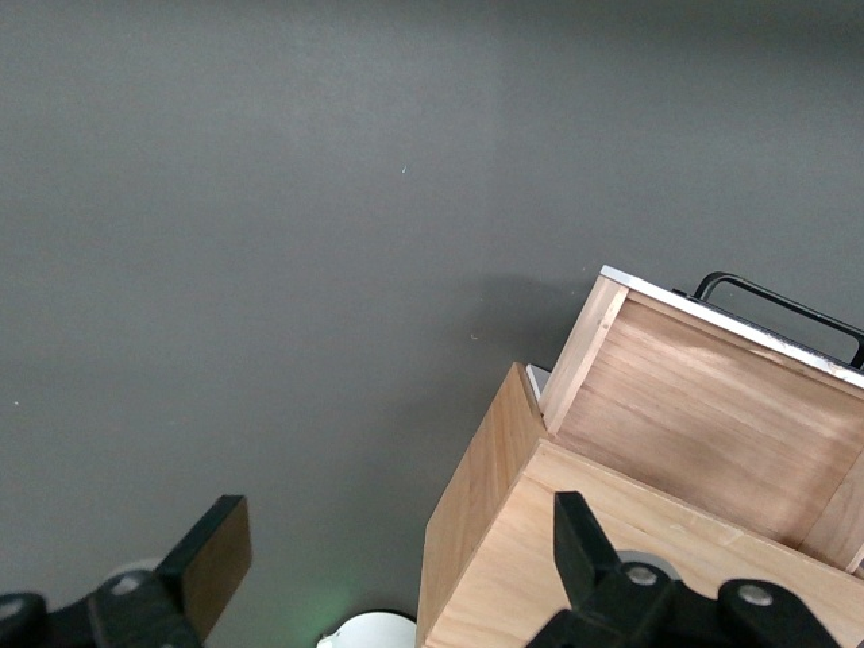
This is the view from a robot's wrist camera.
the black handle approach depth from the jaw tips:
28.6 centimeters
EE-frame vertical error the black handle:
8.2 centimeters up
left or right from the gripper to the black handle:
Right
